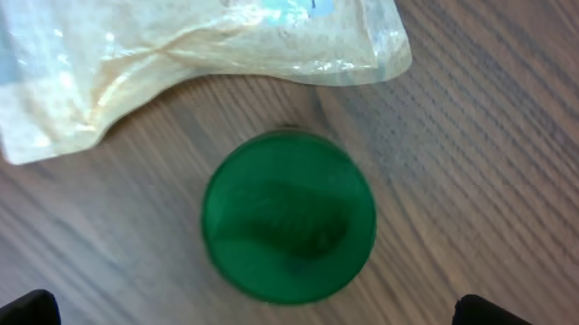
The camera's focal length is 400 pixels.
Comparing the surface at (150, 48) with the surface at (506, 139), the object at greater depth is the surface at (506, 139).
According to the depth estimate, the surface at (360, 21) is 7.8in from the camera.
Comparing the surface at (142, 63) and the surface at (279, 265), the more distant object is the surface at (142, 63).
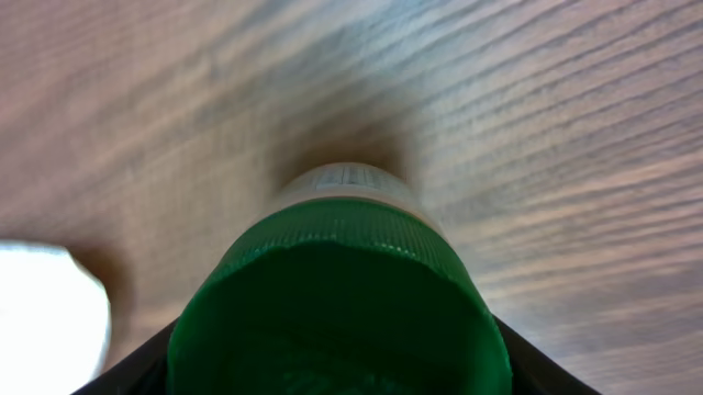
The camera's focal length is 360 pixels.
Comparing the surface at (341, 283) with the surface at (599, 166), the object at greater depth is the surface at (599, 166).
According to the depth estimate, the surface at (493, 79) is 5.9in from the camera.
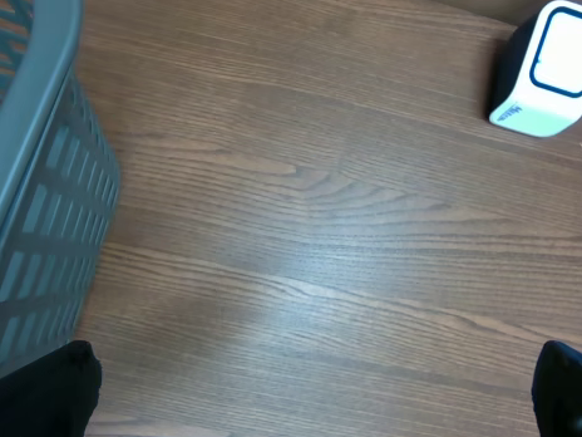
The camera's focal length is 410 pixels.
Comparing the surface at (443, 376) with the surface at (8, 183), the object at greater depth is the surface at (443, 376).
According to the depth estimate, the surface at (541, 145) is 19.7in from the camera.
